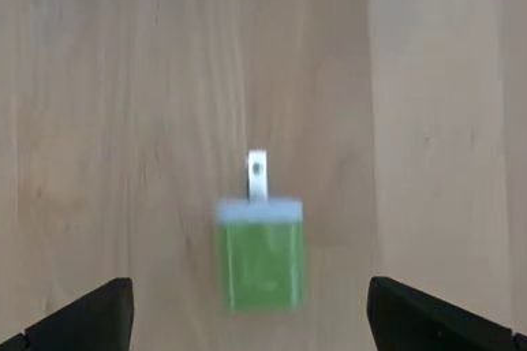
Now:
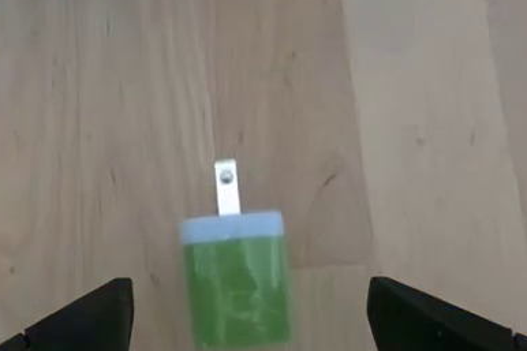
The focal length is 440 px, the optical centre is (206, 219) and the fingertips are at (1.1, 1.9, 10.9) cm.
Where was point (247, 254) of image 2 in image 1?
[270, 236]
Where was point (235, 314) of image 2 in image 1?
[255, 284]
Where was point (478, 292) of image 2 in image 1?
[461, 276]
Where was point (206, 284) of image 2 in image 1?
[233, 258]
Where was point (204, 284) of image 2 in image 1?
[231, 258]
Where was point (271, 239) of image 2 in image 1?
[291, 225]
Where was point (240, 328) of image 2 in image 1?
[259, 295]
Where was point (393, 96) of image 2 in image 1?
[407, 96]
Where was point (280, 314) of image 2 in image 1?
[293, 286]
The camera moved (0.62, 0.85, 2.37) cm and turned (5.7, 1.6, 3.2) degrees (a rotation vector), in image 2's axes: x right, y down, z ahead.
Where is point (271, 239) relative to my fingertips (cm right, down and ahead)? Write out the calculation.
In image 1: (291, 225)
Lens distortion: small
Without the rotation = (291, 225) rotated by (-5.7, -1.6, -3.2) degrees = (280, 264)
Disparity in y = 264 − 239 = 25 px
Pixels from centre = 264 − 219 = 45 px
Depth = (focal length × move down − pixels from centre × move ahead) / disparity = (440 × 0.85 − 45 × 2.37) / 25 = (374 − 106.65) / 25 = 267.35 / 25 = 10.7 cm
Right of the camera = (x − centre x) × depth / focal length = (271 − 206) × 10.7 / 440 = 1.6 cm
Down from the camera = (y − centre y) × depth / focal length = (239 − 219) × 10.7 / 440 = 0.5 cm
Offset = (right, down, depth) − fingertips = (1.6, 0.5, 10.7) − (1.1, 1.9, 10.9) = (0.5, -1.4, -0.2) cm
Between the fingers? maybe
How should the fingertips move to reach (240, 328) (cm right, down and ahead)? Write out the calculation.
In image 1: (259, 295)
Lens distortion: small
Without the rotation = (259, 295) rotated by (-5.7, -1.6, -3.2) degrees = (253, 338)
Disparity in x = 253 − 240 = 13 px
Pixels from centre = 253 − 206 = 47 px
Depth = (focal length × move right − pixels from centre × move ahead) / disparity = (440 × 0.62 − 47 × 2.37) / 13 = (272.8 − 111.39) / 13 = 161.41 / 13 = 12.4 cm
Right of the camera = (x − centre x) × depth / focal length = (240 − 206) × 12.4 / 440 = 1.0 cm
Down from the camera = (y − centre y) × depth / focal length = (328 − 219) × 12.4 / 440 = 3.1 cm
Offset = (right, down, depth) − fingertips = (1.0, 3.1, 12.4) − (1.1, 1.9, 10.9) = (-0.1, 1.2, 1.5) cm
Between the fingers? maybe
